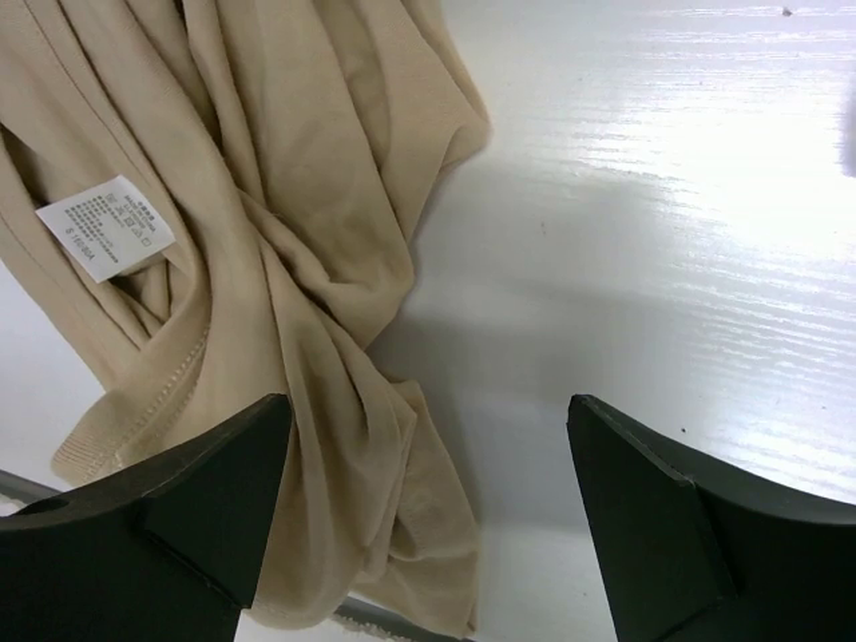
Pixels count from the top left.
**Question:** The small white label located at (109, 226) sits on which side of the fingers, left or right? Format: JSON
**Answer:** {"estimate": "left"}

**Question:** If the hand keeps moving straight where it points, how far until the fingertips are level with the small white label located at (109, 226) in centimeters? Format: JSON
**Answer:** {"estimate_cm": 8.0}

